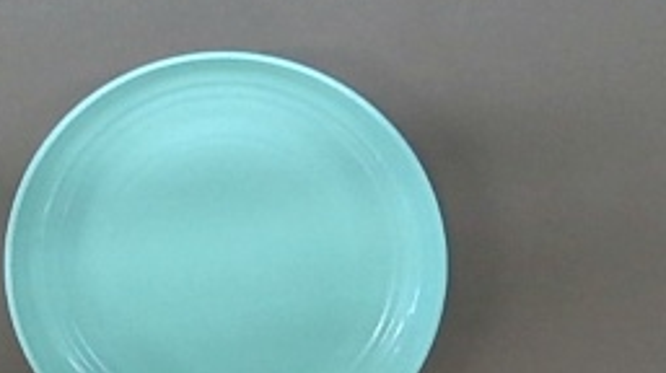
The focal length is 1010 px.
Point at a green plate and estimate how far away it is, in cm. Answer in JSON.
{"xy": [226, 262], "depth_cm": 46.6}
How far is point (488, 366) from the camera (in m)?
0.487
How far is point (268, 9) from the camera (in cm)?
43.8
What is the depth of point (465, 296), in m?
0.477
